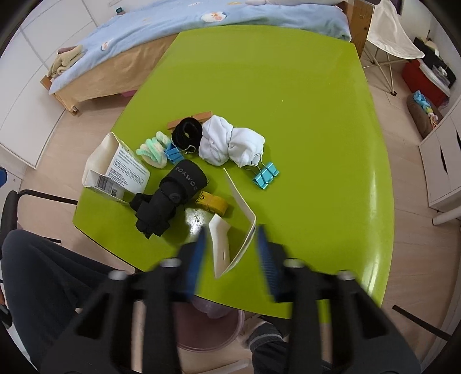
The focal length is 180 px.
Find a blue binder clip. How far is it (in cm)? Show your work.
Location: (266, 174)
Edge pixels: (252, 180), (268, 162)
Size in the image = √((268 - 252)² + (180 - 162)²) = 24 px
Real size ≈ 2.4 cm
Depth = focal length · real size / size in the image = 180 · 2.4 / 24 = 18.0 cm
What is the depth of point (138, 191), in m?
0.183
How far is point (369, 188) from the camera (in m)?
0.160
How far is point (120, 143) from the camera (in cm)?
14.3
